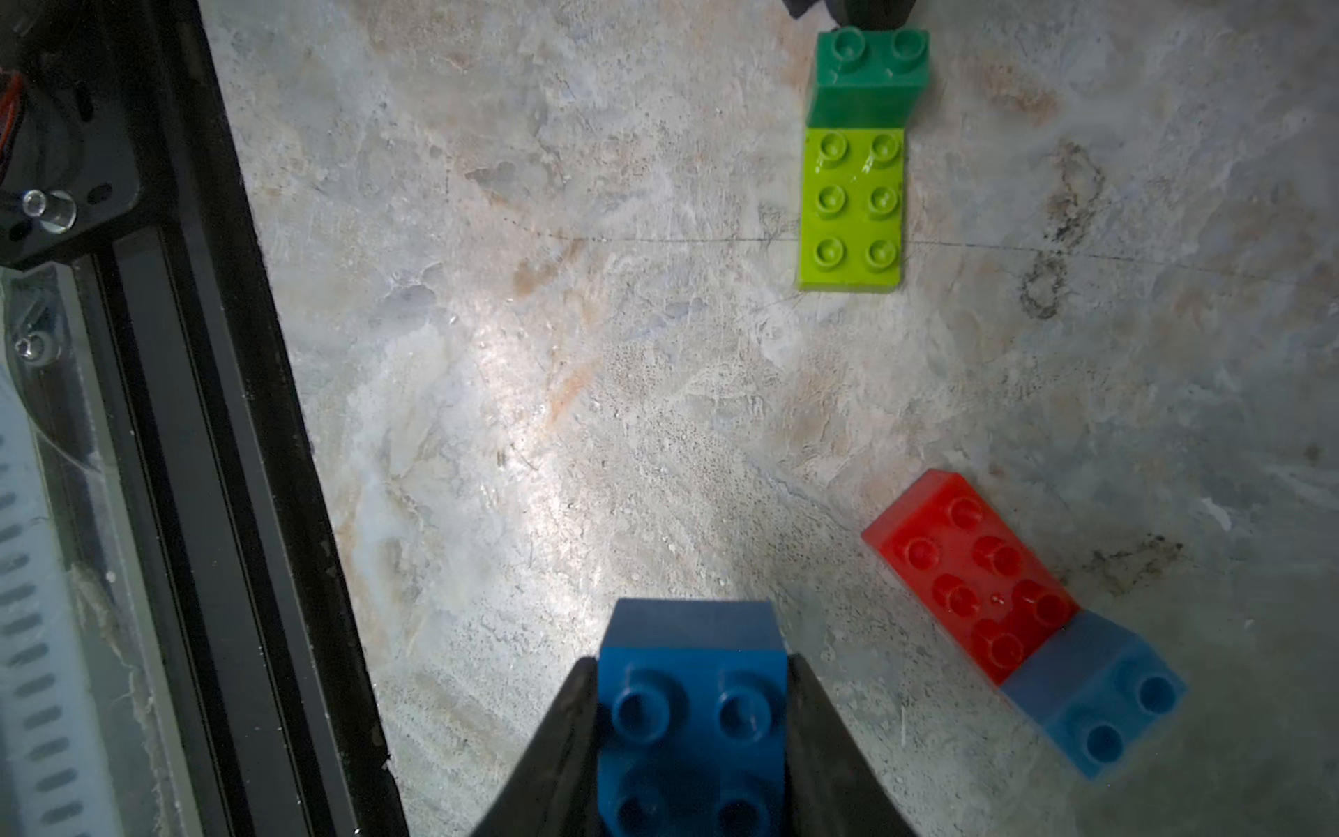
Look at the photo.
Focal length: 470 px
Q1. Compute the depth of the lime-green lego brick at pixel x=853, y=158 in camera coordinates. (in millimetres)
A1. approximately 156 mm

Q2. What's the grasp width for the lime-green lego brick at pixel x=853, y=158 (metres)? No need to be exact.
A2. approximately 0.03 m

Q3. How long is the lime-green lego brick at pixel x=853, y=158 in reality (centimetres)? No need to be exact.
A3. approximately 5 cm

